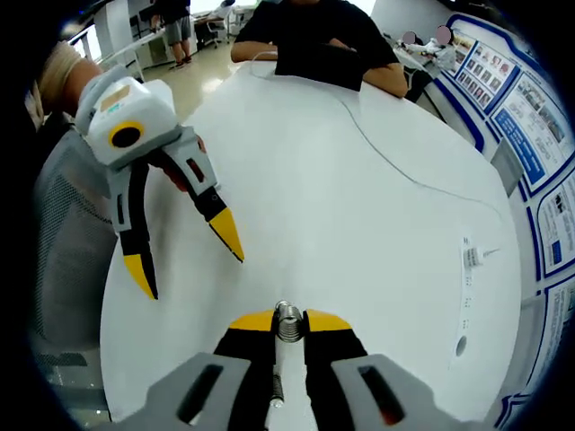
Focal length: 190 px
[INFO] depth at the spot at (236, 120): 29 cm
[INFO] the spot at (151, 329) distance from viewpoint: 15 cm
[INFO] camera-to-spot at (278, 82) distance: 36 cm
